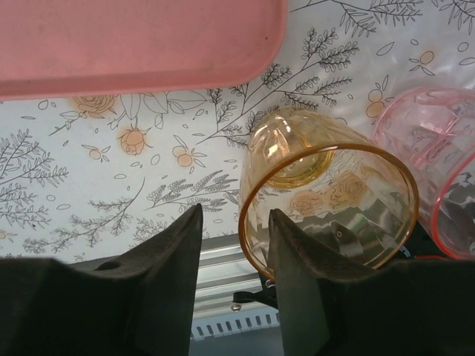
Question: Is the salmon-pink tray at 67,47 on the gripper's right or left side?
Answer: left

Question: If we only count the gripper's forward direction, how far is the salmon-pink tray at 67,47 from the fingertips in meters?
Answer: 0.085 m

